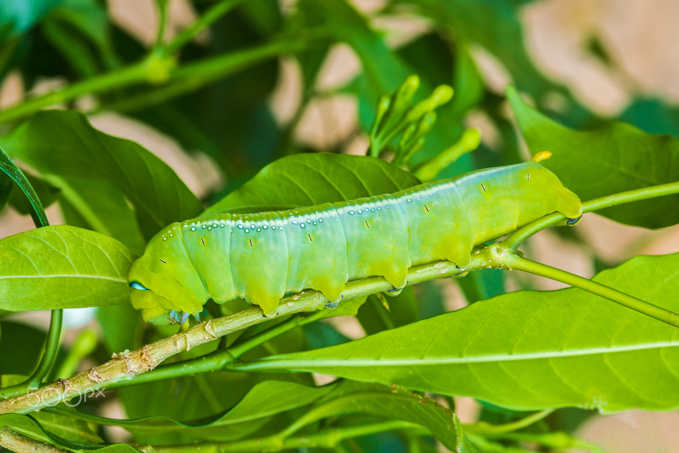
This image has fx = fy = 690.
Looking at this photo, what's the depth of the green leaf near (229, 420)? I'd say 11.4 cm.
